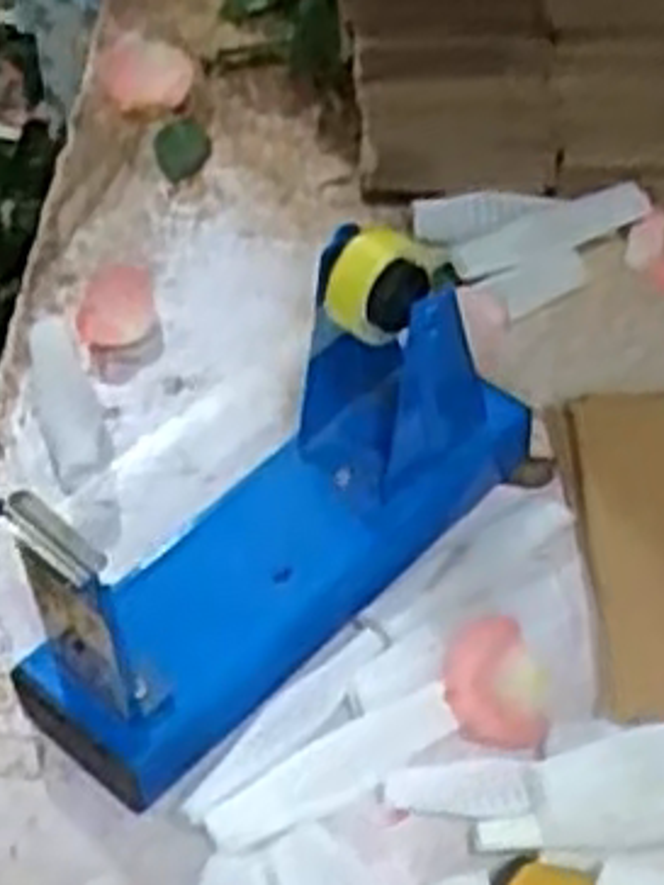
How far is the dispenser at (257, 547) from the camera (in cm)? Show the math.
Opposite edges: (20, 702), (457, 299)
Physical span: about 20.6 cm
Apparent span = sqrt((457 - 20)^2 + (702 - 299)^2) = 594 px
Focal length: about 1580 px
Depth = focal length * physical span / apparent span = 1580 * 20.6 / 594 = 54.8 cm
